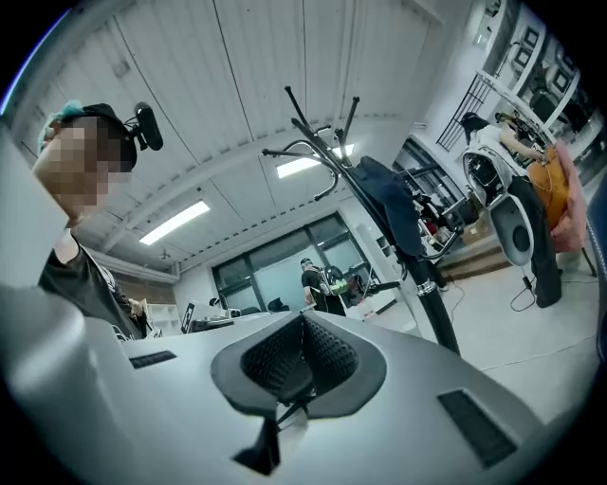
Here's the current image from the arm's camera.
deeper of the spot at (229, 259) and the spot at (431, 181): The spot at (431, 181).
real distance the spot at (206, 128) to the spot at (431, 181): 6.61 m.
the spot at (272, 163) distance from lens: 1.93 m.
